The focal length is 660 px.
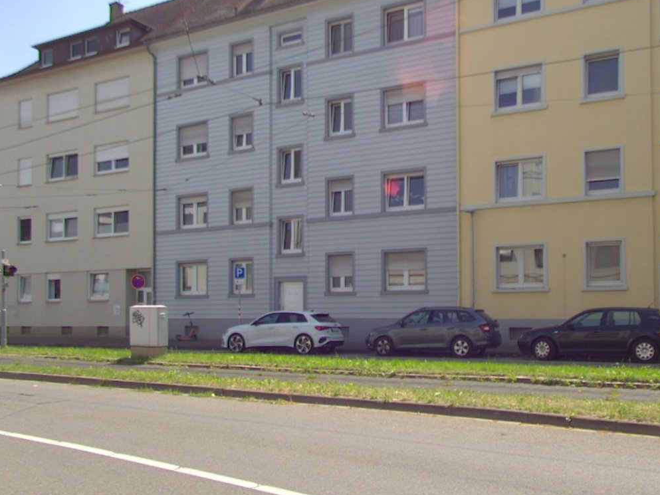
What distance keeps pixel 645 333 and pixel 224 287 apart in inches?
686

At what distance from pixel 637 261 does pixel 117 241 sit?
2295 centimetres

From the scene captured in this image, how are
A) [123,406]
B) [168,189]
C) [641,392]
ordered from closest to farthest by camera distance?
[123,406], [641,392], [168,189]

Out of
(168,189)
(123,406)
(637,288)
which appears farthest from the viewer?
(168,189)

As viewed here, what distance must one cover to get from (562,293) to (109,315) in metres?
21.1

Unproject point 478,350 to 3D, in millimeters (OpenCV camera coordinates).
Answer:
(4252, 2867, 18732)

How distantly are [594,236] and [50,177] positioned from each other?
88.7 feet

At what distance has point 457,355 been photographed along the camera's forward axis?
19.0m

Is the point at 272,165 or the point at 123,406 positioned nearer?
the point at 123,406

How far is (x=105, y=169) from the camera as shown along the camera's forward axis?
112 ft

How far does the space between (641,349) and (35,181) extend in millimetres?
30560

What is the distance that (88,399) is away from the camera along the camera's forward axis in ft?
37.0

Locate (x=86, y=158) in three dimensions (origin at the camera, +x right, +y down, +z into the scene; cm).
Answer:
(-1201, -424, 3354)

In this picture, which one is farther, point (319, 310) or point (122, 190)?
point (122, 190)

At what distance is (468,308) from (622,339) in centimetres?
705

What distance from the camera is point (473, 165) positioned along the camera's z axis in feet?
77.5

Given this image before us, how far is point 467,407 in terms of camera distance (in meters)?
8.69

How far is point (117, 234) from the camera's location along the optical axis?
32328 millimetres

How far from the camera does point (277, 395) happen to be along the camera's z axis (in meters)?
10.1

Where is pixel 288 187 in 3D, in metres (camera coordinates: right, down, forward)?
(-1.72, -2.39, 27.79)

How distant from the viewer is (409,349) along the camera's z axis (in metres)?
19.6

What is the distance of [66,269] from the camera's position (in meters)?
33.7
